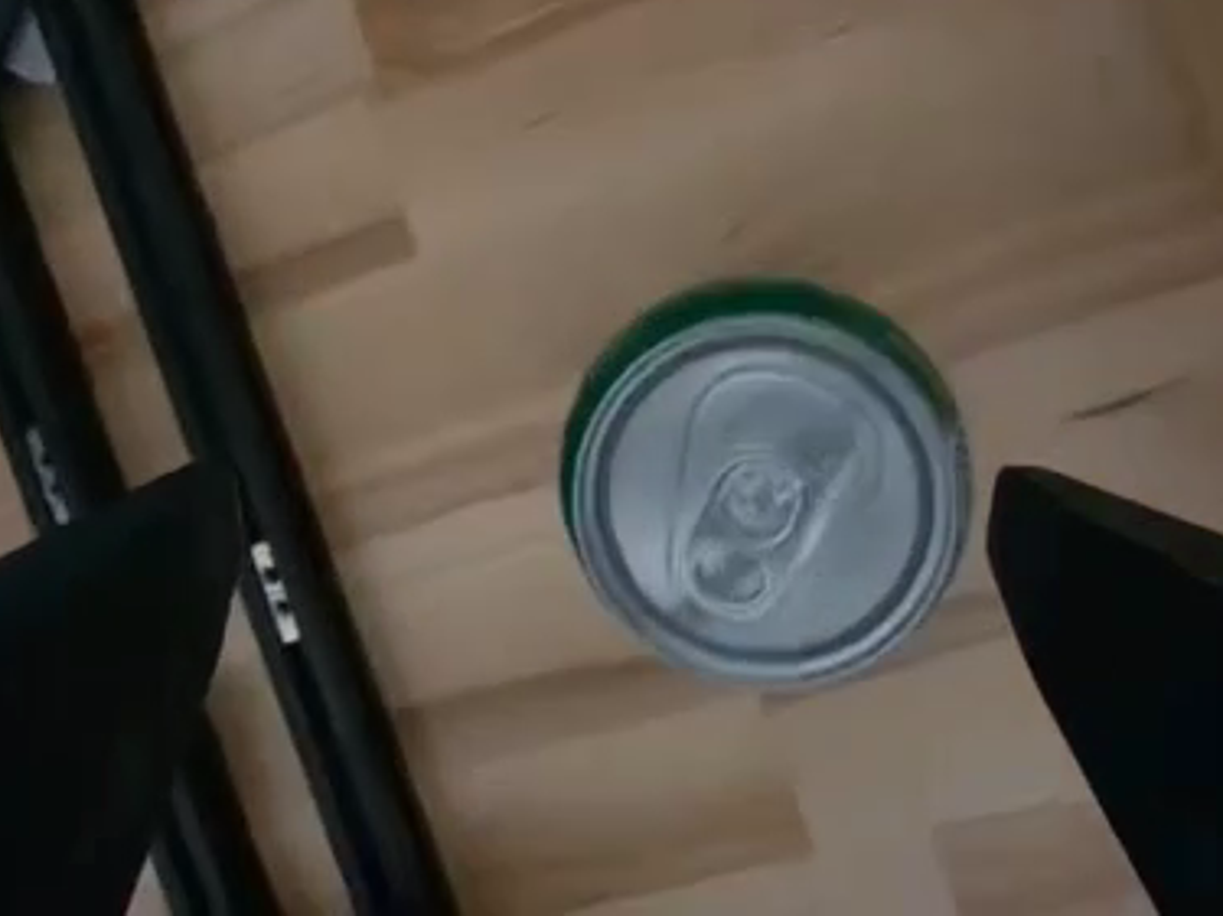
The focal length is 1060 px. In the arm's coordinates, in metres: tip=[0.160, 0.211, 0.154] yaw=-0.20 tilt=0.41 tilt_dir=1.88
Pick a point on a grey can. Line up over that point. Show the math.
Grey can: pixel (768, 487)
Spot straight below the gripper: (681, 472)
Offset right in the image ≈ 0.012 m
Offset up in the image ≈ -0.003 m
Image right, in the arm's axes = (cos(yaw), sin(yaw)) = (cos(-0.20), sin(-0.20)) = (0.980, -0.199)
Image up, in the arm's axes = (-sin(yaw), cos(yaw)) = (0.199, 0.980)
Move = offset right * image right + offset up * image up = 0.012 * (0.980, -0.199) + (-0.003) * (0.199, 0.980) = (0.011, -0.005) m
Target = tip + move = (0.160, 0.211) + (0.011, -0.005) = (0.171, 0.206) m
Length of the move = sqrt(0.011^2 + (-0.005)^2) = 0.012 m
Lined up before the move (within 0.02 m)? 0.012 < 0.02, so yes
